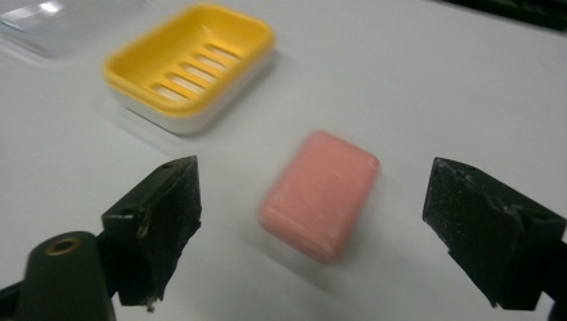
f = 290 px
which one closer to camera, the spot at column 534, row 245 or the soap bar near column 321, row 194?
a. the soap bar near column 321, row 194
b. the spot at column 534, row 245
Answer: b
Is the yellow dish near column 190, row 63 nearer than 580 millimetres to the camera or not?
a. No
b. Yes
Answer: b
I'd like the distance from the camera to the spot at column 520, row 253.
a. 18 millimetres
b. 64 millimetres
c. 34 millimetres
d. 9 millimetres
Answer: b
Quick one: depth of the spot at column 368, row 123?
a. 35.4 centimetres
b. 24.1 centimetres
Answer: b
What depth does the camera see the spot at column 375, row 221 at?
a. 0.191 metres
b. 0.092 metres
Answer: a
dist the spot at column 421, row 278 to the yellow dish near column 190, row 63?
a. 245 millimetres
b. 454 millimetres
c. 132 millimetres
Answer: a
